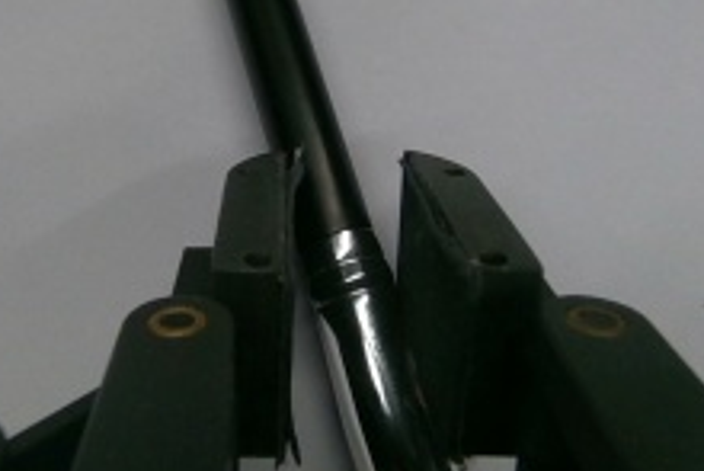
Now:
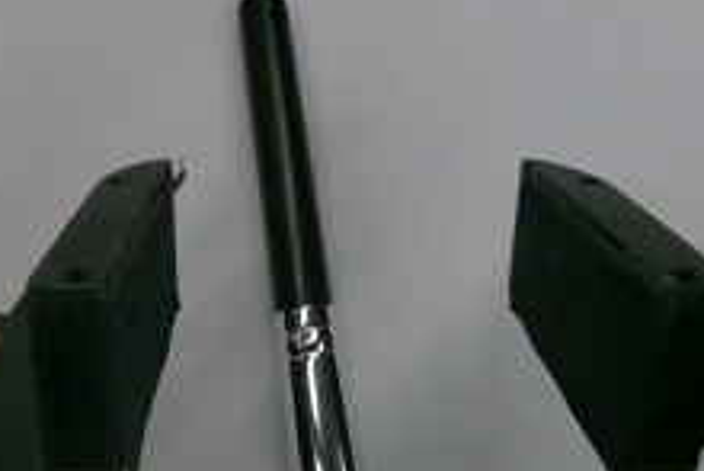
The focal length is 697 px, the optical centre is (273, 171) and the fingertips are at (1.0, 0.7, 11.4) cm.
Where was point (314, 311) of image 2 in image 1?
[358, 237]
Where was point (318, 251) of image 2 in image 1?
[345, 163]
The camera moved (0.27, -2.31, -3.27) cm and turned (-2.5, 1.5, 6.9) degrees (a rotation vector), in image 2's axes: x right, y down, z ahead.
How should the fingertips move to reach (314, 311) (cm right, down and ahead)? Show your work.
In image 1: (358, 237)
Lens distortion: small
Without the rotation = (358, 237) rotated by (2.5, -1.5, -6.9) degrees = (345, 197)
Shift in y = 197 - 311 = -114 px
Pixels from centre = 197 - 171 = 26 px
Depth = (focal length * move down - pixels from centre * move ahead) / shift = (697 * (-2.31) - 26 * (-3.27)) / (-114) = (-1610.07 - (-85.02)) / (-114) = -1525.05 / (-114) = 13.4 cm
Right of the camera = (x - centre x) * depth / focal length = (314 - 273) * 13.4 / 697 = 0.8 cm
Down from the camera = (y - centre y) * depth / focal length = (311 - 171) * 13.4 / 697 = 2.7 cm
From the fingertips = (right, down, depth) - fingertips = (0.8, 2.7, 13.4) - (1.0, 0.7, 11.4) = (-0.2, 2.0, 2.0) cm
Would the fingertips close on that exact spot? no
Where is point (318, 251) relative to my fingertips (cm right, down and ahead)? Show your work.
In image 1: (345, 163)
Lens distortion: small
Without the rotation = (345, 163) rotated by (2.5, -1.5, -6.9) degrees = (323, 125)
Shift in y = 125 - 251 = -126 px
Pixels from centre = 125 - 171 = -46 px
Depth = (focal length * move down - pixels from centre * move ahead) / shift = (697 * (-2.31) - (-46) * (-3.27)) / (-126) = (-1610.07 - 150.42) / (-126) = -1760.49 / (-126) = 14.0 cm
Right of the camera = (x - centre x) * depth / focal length = (318 - 273) * 14.0 / 697 = 0.9 cm
Down from the camera = (y - centre y) * depth / focal length = (251 - 171) * 14.0 / 697 = 1.6 cm
From the fingertips = (right, down, depth) - fingertips = (0.9, 1.6, 14.0) - (1.0, 0.7, 11.4) = (-0.1, 0.9, 2.6) cm
Would the fingertips close on that exact spot? no
